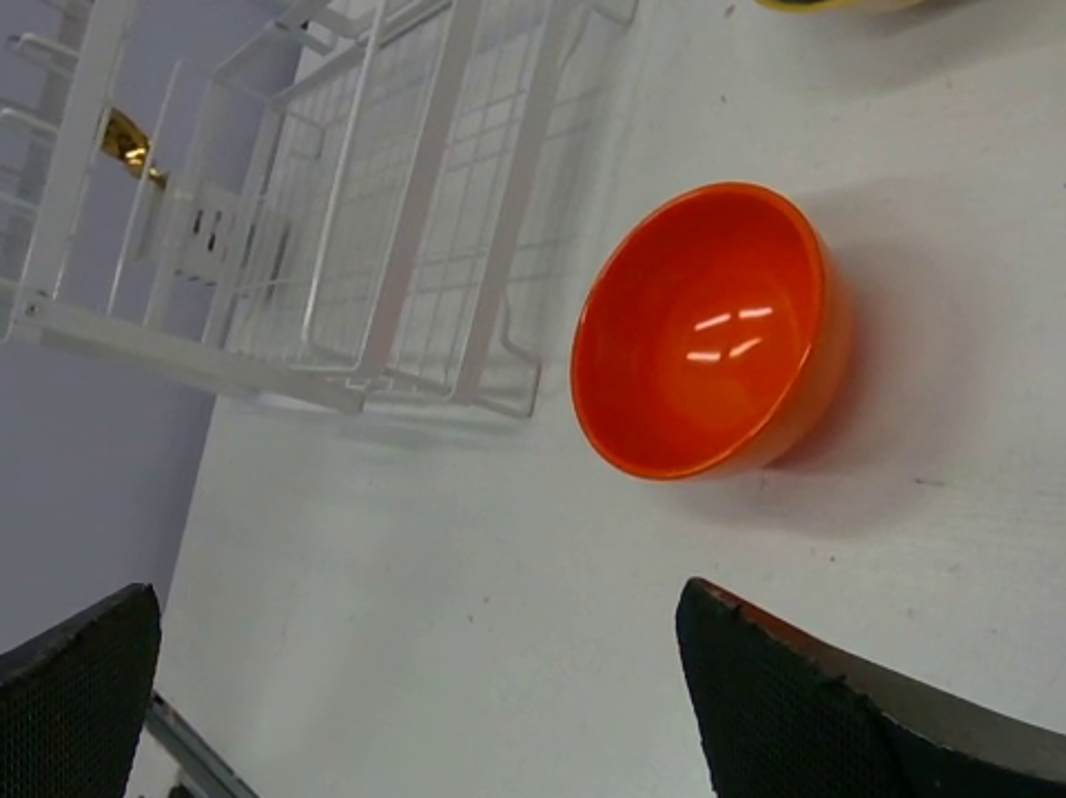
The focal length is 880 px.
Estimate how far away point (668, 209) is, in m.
0.332
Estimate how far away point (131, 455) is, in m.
0.873
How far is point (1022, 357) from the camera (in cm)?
27.2
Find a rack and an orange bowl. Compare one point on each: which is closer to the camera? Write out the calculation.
Rack: pixel (349, 264), depth ≈ 68.6 cm
Orange bowl: pixel (712, 326), depth ≈ 34.4 cm
Depths: 34.4 < 68.6
Closer: orange bowl
